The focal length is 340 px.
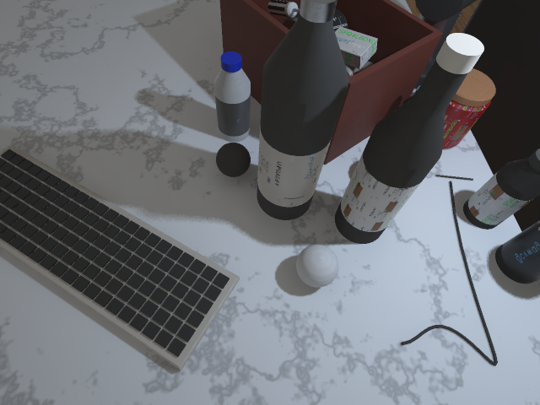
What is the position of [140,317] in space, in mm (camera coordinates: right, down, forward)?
(-160, 142, 420)

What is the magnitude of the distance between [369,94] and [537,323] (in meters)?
0.39

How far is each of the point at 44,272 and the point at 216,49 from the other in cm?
53.8

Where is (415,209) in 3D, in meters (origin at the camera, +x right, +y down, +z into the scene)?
(0.234, 0.012, 0.546)

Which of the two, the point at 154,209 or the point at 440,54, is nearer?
the point at 440,54

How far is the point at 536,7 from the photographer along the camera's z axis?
2.949ft

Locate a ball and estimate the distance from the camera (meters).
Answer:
[317, 266], 0.429 meters

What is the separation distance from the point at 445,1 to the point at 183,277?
0.60 metres

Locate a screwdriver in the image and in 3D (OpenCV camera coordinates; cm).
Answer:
[283, 8], at (2.1, -31.7, 55.4)

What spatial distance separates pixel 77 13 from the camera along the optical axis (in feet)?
2.52

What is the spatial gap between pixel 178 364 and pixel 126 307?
0.10 metres

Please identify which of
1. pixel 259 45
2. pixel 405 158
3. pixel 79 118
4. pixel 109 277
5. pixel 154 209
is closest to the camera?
pixel 405 158

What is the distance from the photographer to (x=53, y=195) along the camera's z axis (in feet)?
1.65

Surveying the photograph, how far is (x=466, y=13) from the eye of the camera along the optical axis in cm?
202.7

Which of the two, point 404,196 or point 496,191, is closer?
point 404,196

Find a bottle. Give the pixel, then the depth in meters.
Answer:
(299, 110), 0.332 meters

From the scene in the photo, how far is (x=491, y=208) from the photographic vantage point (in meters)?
0.50

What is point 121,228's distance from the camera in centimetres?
48.4

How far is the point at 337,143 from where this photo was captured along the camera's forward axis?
550 mm

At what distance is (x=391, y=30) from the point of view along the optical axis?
0.56 m
